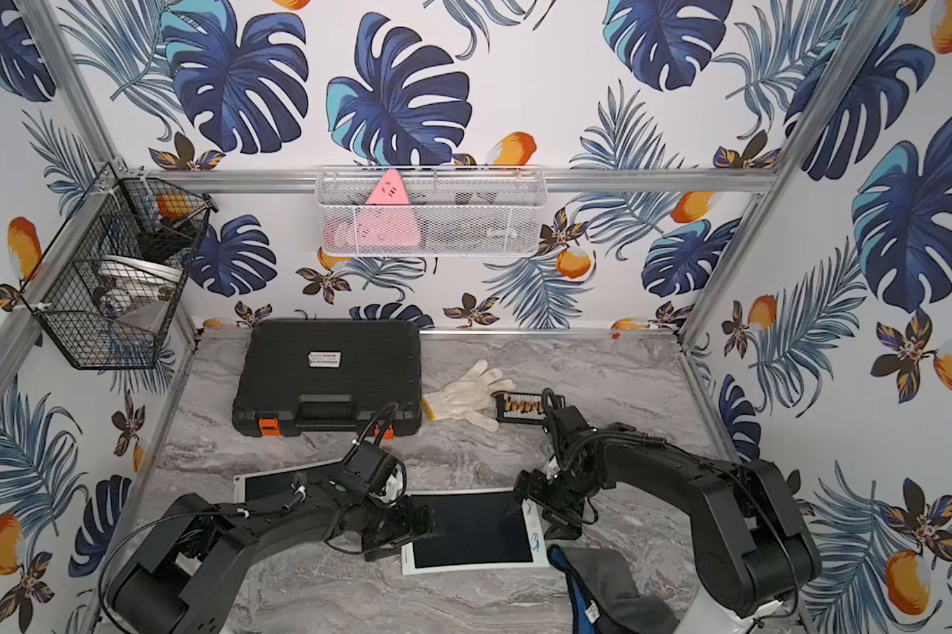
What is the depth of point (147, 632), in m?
0.46
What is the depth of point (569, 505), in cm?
82.2
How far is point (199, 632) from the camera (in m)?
0.46
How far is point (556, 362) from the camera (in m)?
1.19
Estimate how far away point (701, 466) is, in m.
0.56
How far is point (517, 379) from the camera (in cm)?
115.6
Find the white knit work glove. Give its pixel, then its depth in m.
(470, 396), 1.121 m
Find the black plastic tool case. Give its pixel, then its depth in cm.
(332, 376), 107.2 cm
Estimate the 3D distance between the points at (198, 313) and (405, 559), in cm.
77.5
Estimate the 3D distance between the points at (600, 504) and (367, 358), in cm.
53.8
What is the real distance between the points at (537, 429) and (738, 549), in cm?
58.5
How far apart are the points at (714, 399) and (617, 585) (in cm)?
57.4
